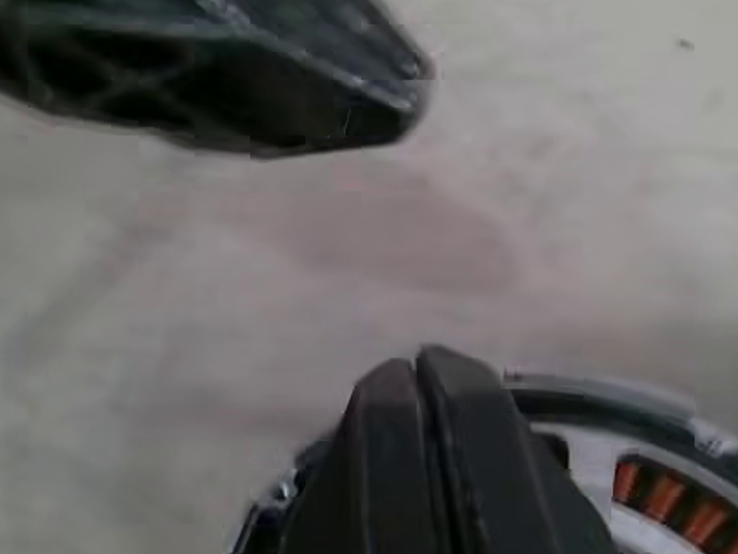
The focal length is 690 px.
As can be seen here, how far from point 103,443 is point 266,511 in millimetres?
51

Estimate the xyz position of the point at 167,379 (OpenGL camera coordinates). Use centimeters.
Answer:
(-4.0, -2.0, -13.4)

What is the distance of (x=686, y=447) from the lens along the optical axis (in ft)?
0.326

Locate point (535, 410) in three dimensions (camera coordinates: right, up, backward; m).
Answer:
(0.025, -0.020, -0.103)

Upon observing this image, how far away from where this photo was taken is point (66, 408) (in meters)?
0.130

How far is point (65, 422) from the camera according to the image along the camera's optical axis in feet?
0.420

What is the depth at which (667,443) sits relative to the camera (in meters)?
0.100

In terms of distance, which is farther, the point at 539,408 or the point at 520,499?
the point at 539,408

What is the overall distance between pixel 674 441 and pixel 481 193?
78 millimetres

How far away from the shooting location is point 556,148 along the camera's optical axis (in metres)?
0.170

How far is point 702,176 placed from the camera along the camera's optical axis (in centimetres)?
16.5

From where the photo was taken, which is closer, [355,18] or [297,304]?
[355,18]

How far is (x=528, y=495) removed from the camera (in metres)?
0.063

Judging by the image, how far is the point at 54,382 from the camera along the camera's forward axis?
133 mm

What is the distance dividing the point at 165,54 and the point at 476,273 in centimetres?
8.8

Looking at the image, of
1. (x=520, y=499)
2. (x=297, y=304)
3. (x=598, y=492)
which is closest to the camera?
(x=520, y=499)

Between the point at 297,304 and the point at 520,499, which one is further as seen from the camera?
the point at 297,304

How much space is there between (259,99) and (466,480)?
0.165 feet

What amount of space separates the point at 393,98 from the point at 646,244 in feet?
0.300

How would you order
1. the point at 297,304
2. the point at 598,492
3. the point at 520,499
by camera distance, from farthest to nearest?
the point at 297,304 > the point at 598,492 > the point at 520,499

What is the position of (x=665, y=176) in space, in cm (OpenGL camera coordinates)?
(7.0, 2.4, -16.5)

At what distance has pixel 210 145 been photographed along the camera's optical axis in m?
0.091
